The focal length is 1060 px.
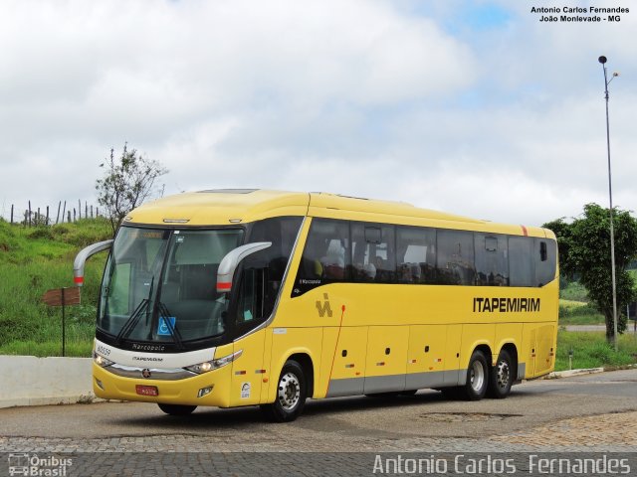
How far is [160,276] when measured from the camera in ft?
52.4

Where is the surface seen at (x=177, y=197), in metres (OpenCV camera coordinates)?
(-2.34, -0.69, 17.66)

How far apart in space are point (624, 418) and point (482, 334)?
5662 mm

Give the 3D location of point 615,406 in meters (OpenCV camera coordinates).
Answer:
(5.72, 3.25, 20.48)

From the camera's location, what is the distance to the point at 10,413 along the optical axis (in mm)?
18531

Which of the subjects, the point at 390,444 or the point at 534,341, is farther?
the point at 534,341

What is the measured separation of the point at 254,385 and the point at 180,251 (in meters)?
2.30

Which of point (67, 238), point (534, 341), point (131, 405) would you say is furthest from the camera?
point (67, 238)

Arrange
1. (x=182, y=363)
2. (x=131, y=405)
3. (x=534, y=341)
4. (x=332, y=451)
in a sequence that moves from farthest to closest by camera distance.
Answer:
(x=534, y=341)
(x=131, y=405)
(x=182, y=363)
(x=332, y=451)

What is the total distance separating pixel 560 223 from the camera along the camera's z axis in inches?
2357

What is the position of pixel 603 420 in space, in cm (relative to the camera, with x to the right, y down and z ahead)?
(461, 296, 1720)

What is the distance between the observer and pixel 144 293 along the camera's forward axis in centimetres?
1598

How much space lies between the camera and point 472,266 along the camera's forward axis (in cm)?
2256

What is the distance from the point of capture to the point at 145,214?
16938mm

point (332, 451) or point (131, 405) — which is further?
point (131, 405)

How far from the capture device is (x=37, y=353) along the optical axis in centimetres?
2414

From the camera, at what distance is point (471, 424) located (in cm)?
1680

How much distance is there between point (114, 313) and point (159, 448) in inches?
158

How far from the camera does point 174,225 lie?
16.4 meters

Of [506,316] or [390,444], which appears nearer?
[390,444]

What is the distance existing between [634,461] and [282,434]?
496 cm

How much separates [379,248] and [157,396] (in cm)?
551

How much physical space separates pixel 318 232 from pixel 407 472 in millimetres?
7353
